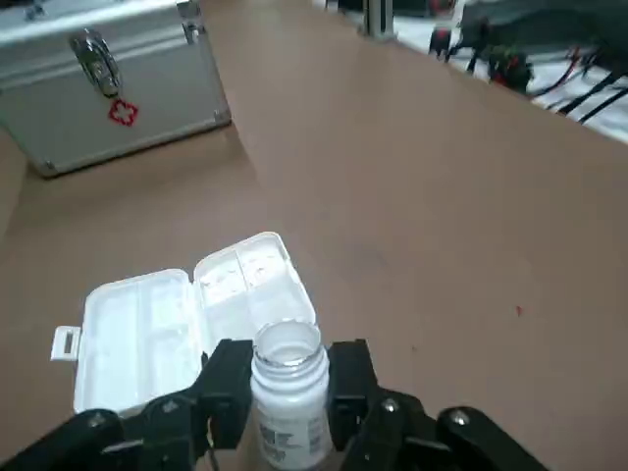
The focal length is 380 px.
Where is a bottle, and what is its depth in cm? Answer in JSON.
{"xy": [290, 362], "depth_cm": 11.8}
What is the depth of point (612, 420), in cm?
20.3
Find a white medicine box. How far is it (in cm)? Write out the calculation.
Pixel: (144, 334)
Opposite edges: (78, 365), (295, 270)
Size in the image = √((295 - 78)² + (365 - 270)²) = 237 px
True size ≈ 15.3 cm
Depth = focal length · true size / size in the image = 380 · 15.3 / 237 = 24.5 cm
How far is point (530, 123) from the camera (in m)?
0.427
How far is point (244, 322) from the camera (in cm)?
25.9
